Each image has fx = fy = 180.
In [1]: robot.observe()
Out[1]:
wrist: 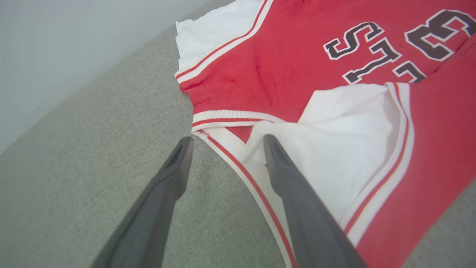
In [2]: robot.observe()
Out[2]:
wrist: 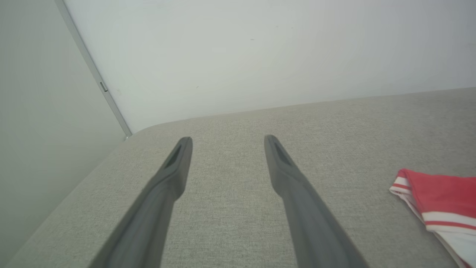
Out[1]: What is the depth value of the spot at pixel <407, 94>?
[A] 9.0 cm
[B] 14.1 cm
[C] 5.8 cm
[B]

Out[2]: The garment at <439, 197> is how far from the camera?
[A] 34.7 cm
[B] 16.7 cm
[B]

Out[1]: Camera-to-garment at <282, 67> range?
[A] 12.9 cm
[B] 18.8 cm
[B]

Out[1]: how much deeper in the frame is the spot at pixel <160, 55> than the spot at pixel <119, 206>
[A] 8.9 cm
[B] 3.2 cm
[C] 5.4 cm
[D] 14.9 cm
[A]

